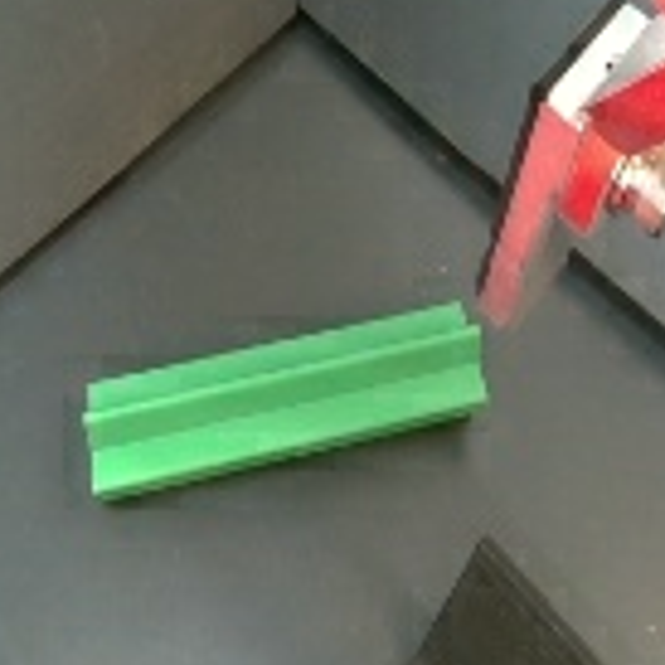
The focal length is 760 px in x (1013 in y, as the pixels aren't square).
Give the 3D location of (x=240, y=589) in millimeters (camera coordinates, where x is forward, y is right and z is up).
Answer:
(286, -34, -71)

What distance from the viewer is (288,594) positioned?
0.939ft

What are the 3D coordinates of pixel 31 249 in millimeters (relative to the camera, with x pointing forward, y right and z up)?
(339, -138, 28)

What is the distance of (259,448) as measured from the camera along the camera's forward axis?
28.4 cm

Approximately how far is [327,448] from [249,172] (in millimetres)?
115

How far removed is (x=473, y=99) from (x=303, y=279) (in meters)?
0.104

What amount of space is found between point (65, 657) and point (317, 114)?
0.220 metres

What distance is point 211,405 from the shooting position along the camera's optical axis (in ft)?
0.929

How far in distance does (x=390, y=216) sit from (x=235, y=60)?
10.2 centimetres

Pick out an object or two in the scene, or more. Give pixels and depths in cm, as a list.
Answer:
- green bar [283,400]: 28.9 cm

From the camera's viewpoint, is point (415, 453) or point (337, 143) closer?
point (415, 453)

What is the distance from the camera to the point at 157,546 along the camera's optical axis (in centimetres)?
29.0

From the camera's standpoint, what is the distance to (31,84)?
0.323 meters

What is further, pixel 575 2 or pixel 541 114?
pixel 575 2

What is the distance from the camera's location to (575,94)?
10.9 cm

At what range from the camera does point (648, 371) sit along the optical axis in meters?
0.332

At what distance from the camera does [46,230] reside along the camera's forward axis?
0.334 m

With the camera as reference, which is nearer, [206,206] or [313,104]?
[206,206]
